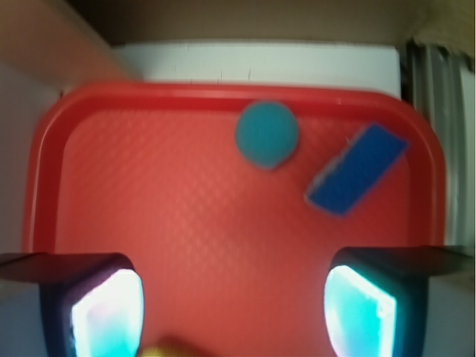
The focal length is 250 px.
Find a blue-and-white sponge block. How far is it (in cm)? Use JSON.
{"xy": [358, 169], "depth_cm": 16.3}
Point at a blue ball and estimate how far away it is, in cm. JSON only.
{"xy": [267, 134], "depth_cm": 15.2}
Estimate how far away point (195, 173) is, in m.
0.184
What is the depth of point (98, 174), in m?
0.191
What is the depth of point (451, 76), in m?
0.172
